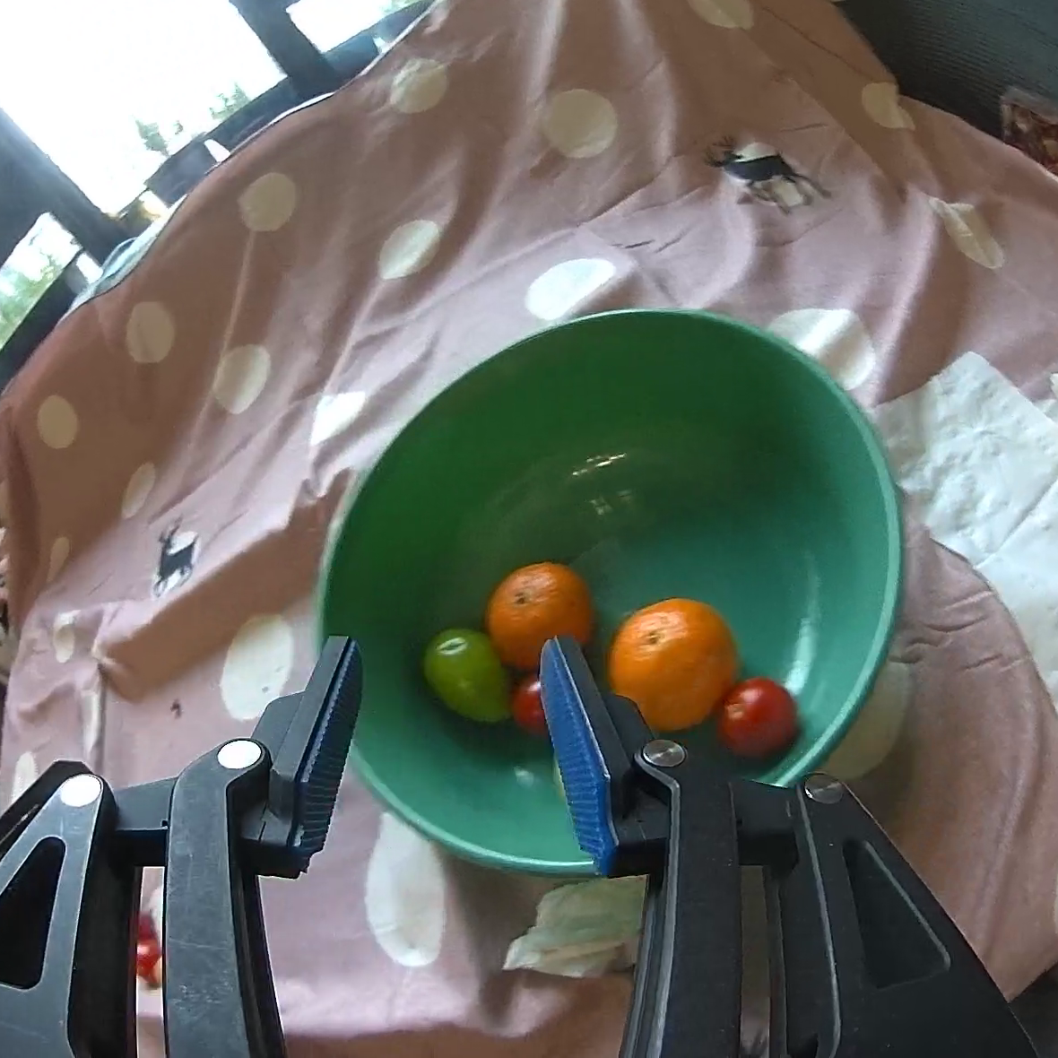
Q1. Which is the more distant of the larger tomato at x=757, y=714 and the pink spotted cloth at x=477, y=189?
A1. the pink spotted cloth

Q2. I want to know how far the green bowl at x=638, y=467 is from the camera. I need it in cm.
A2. 23.9 centimeters

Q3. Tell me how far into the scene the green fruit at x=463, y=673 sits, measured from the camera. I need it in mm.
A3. 212 millimeters

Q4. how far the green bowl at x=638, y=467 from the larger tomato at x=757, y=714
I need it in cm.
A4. 12.4 centimeters

